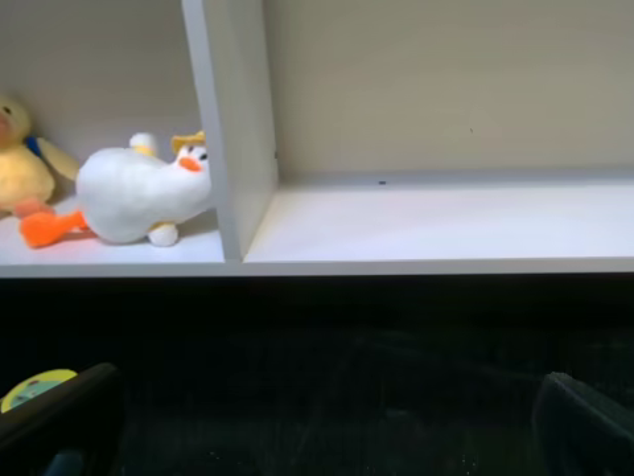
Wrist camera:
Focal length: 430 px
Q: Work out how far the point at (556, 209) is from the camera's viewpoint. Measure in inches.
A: 14.6 in
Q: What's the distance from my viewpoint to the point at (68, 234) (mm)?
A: 366 mm
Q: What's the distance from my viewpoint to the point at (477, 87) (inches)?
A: 16.7 in
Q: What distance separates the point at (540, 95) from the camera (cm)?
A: 42.6 cm
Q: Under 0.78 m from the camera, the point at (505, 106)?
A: Yes
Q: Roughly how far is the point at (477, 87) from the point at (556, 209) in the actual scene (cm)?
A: 14.5 cm
